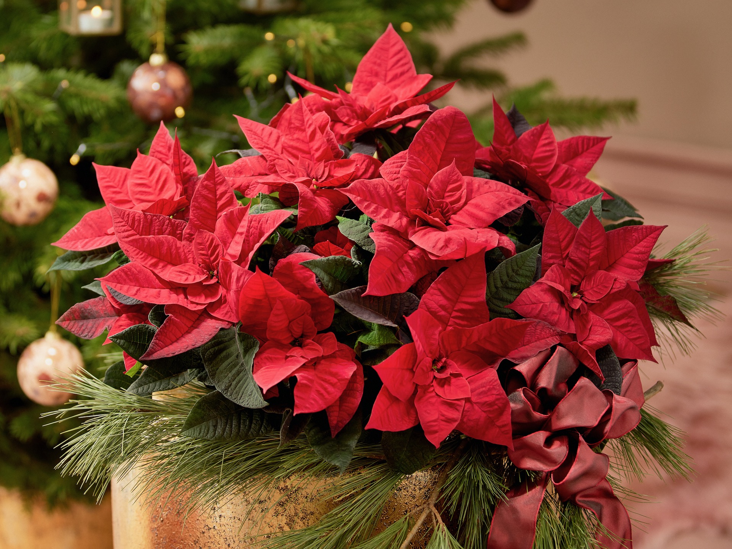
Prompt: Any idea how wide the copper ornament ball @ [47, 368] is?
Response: approximately 70 millimetres

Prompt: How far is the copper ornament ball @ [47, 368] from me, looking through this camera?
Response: approximately 928 millimetres

